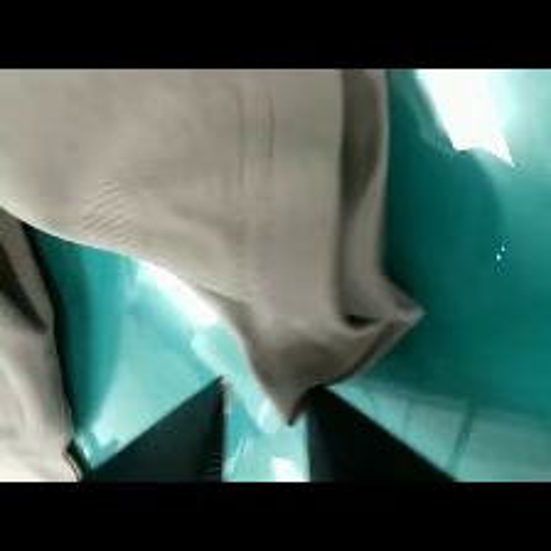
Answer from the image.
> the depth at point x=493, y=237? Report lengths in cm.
approximately 10.3 centimetres
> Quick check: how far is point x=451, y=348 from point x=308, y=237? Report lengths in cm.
approximately 3.8 centimetres
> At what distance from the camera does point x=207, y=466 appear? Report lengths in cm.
approximately 13.1 centimetres
